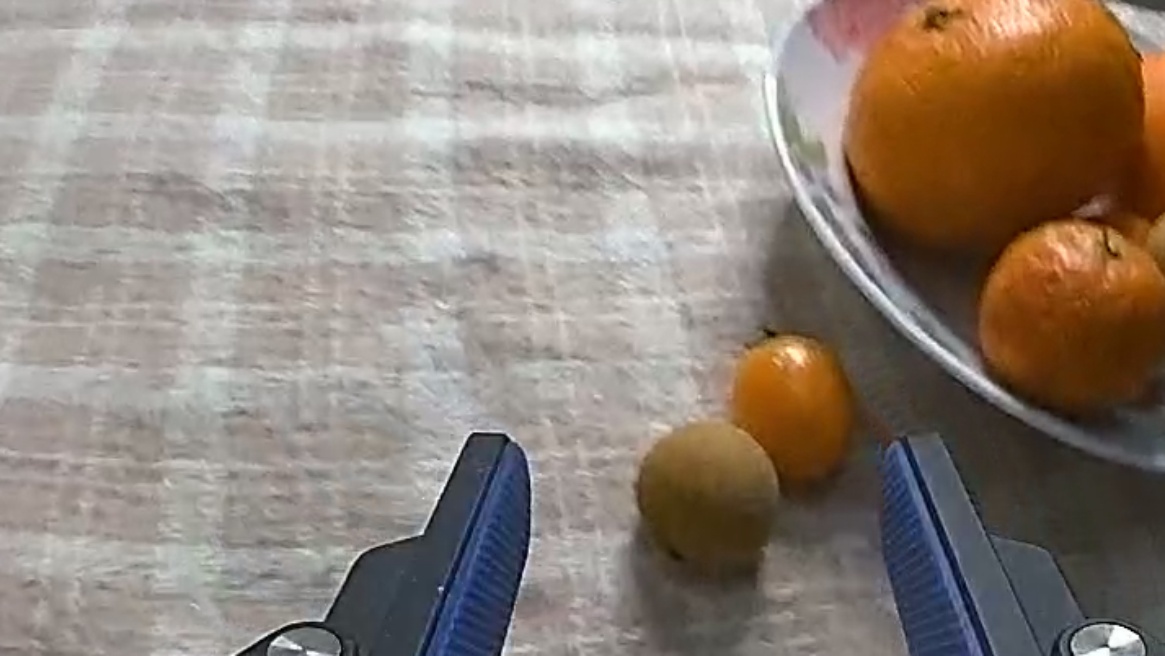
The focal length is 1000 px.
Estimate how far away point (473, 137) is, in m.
0.246
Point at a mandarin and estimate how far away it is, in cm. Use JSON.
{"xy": [1072, 312], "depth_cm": 17.8}
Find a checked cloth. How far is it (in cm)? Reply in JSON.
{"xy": [74, 341], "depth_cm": 17.6}
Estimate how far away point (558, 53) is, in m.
0.280
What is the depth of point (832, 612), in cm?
17.8
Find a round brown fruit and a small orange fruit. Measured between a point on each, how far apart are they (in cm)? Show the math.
Round brown fruit: at (705, 493), depth ≈ 17.2 cm
Small orange fruit: at (795, 410), depth ≈ 19.1 cm
Gap in the image plane ≈ 2.1 cm
Depth gap = 19.1 - 17.2 = 1.9 cm
Distance = √(gap in the image plane² + depth gap²) = √(2.1² + 1.9²) = 2.8 cm
